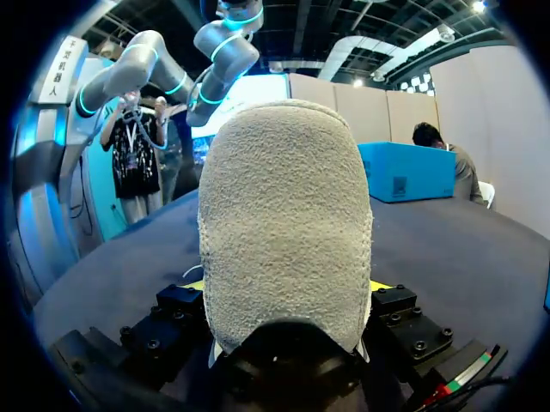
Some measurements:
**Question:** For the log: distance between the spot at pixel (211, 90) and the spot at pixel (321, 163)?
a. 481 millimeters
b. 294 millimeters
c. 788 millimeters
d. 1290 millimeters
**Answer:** a

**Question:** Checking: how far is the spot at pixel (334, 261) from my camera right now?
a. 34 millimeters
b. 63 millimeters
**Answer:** b

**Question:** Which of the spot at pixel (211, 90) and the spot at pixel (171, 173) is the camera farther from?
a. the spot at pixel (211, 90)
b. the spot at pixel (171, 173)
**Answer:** b

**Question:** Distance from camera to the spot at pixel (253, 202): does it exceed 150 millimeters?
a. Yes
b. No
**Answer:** b

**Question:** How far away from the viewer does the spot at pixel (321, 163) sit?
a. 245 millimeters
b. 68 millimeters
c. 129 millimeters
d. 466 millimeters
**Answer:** b

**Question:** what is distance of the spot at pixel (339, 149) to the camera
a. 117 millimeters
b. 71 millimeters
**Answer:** b

